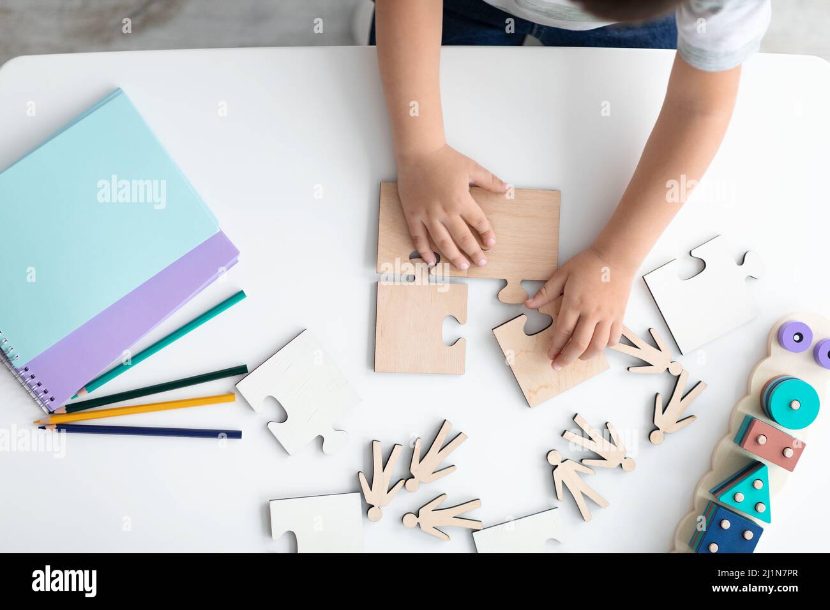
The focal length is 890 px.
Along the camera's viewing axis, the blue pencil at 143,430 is 76.8 centimetres out.
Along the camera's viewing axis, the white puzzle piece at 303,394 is 76.7 centimetres out.
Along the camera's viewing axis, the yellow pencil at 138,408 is 76.7 centimetres out.
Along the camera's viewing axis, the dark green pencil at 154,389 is 76.9 centimetres out.
